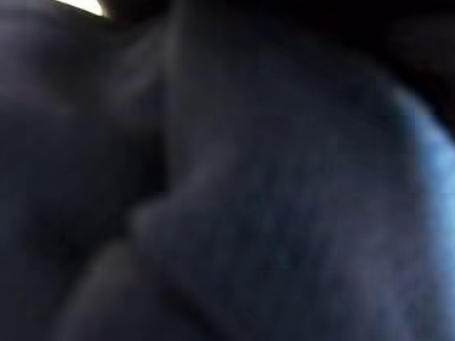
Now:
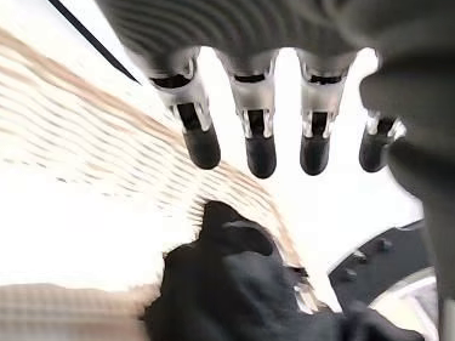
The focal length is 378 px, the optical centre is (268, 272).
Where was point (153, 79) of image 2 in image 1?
out of view
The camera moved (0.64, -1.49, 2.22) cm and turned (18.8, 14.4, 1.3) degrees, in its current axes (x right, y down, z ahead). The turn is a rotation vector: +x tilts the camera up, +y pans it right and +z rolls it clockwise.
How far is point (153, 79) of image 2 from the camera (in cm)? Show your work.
Match in image 1: out of view, so can't triangulate
Depth ≈ 10.5 cm
